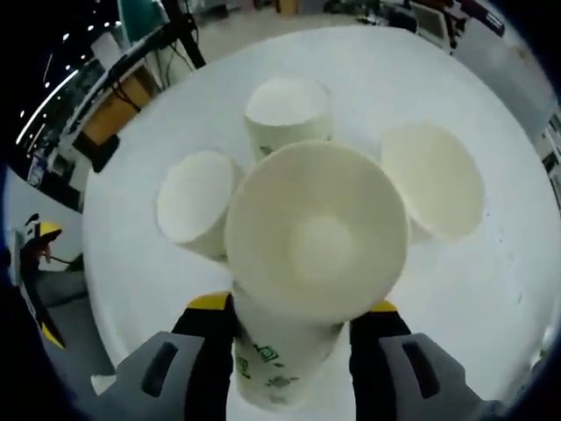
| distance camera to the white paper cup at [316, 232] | 0.071 m |
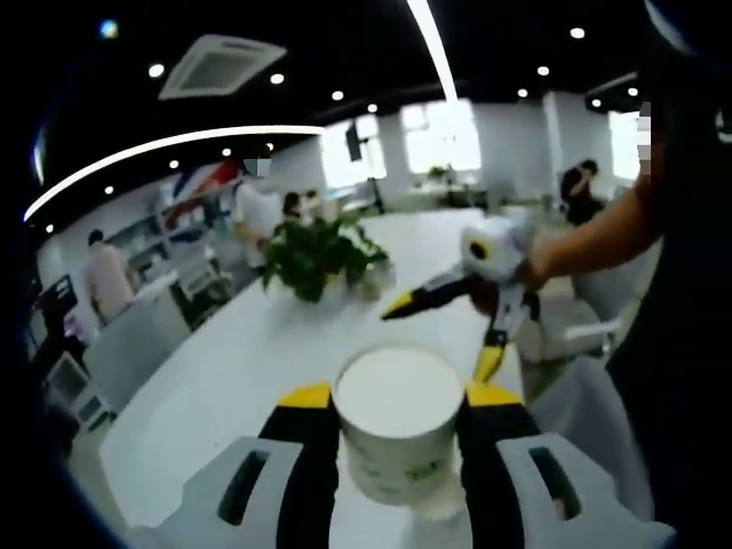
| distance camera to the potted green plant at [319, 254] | 0.668 m |
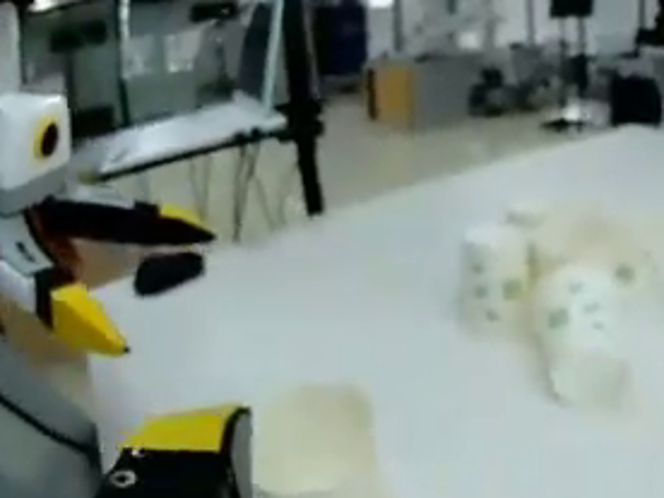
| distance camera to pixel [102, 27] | 5.685 m |
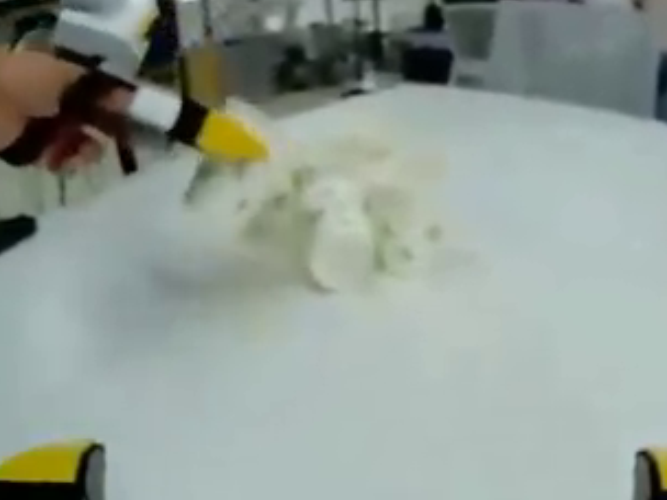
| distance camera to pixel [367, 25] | 5.382 m |
